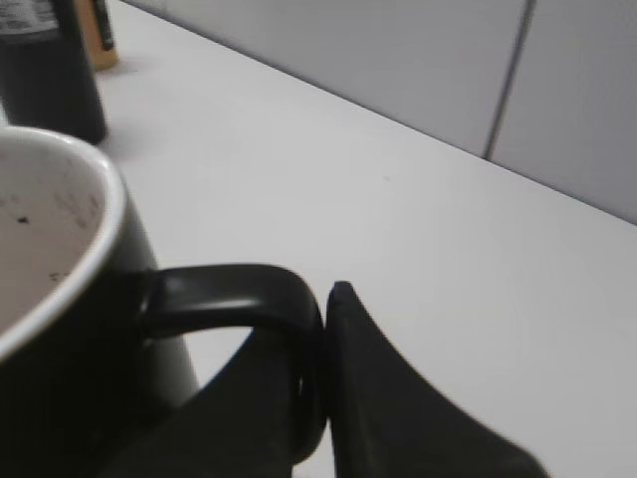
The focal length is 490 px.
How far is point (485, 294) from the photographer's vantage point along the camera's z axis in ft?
0.780

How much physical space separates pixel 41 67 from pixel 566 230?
1.024 ft

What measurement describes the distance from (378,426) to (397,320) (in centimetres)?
16.2

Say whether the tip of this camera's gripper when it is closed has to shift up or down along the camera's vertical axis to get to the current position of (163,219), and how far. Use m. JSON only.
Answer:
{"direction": "up", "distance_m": 0.026}

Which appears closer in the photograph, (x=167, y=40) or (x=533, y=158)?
(x=533, y=158)

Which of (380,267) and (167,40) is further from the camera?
(167,40)

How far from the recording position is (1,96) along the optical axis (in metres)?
0.286

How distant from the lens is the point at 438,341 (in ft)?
0.708

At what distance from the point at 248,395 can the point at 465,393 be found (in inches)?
5.79

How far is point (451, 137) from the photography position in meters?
0.354

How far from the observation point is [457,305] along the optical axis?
0.760 ft

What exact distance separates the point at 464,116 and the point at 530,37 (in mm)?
67

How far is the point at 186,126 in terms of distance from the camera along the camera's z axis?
0.351m

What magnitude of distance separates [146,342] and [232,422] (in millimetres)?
28

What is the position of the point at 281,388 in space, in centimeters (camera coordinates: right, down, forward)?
(-0.6, 2.6, 7.6)

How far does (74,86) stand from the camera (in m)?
0.293

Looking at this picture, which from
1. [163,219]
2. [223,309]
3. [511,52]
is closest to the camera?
[223,309]

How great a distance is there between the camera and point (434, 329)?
22.0 cm

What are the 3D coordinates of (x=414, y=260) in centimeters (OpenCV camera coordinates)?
(4.9, 2.1, 25.4)

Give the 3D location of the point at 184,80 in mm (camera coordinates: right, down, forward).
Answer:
(-113, -117, 409)

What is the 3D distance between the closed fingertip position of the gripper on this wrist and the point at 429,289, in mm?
130

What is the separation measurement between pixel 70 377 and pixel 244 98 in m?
0.340

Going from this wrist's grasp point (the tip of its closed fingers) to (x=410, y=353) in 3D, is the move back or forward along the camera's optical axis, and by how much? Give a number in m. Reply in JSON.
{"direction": "forward", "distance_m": 0.089}

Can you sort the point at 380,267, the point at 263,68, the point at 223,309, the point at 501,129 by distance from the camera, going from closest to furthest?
1. the point at 223,309
2. the point at 380,267
3. the point at 501,129
4. the point at 263,68

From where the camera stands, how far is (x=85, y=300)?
0.237 feet

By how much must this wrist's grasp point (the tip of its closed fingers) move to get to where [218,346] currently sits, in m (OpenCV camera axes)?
(-0.043, 0.028, 0.089)
